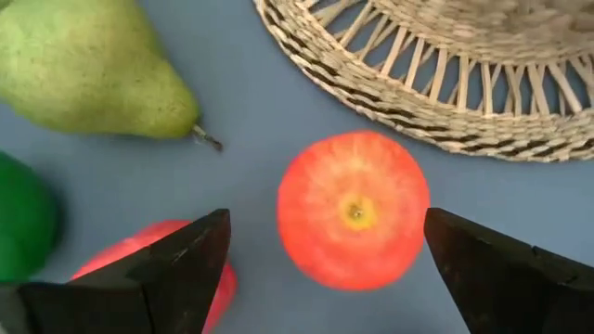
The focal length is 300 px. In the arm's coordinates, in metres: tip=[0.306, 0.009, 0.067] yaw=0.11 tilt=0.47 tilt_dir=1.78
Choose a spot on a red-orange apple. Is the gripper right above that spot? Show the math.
Red-orange apple: at (353, 211)
Spot straight below the gripper: (325, 217)
Gap right in the image ~ 0.012 m
Gap up in the image ~ 0.003 m
Image right, in the arm's axes = (cos(yaw), sin(yaw)) = (cos(0.11), sin(0.11)) = (0.994, 0.110)
Image up, in the arm's axes = (-sin(yaw), cos(yaw)) = (-0.110, 0.994)
Move = gap right * image right + gap up * image up = 0.012 * (0.994, 0.110) + 0.003 * (-0.110, 0.994) = (0.012, 0.004) m
New position = tip + move = (0.306, 0.009) + (0.012, 0.004) = (0.318, 0.013) m
Length of the move = sqrt(0.012**2 + 0.004**2) = 0.013 m
Lined up (within 0.02 m)? 0.013 < 0.02, so yes
